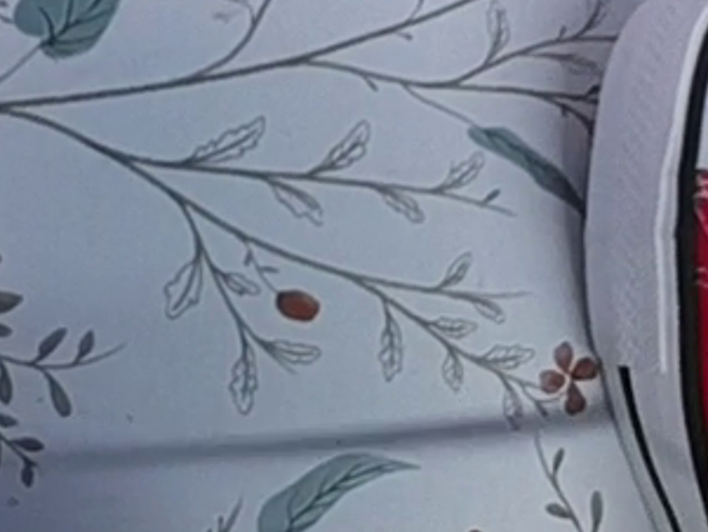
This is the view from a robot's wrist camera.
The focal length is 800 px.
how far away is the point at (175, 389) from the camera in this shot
It's roughly 133 millimeters from the lens.

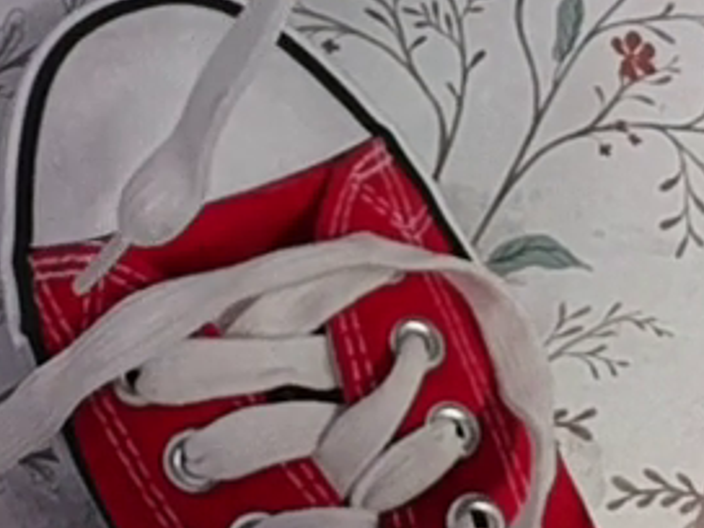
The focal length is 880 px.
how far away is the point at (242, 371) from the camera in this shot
It's roughly 137 millimeters from the lens.

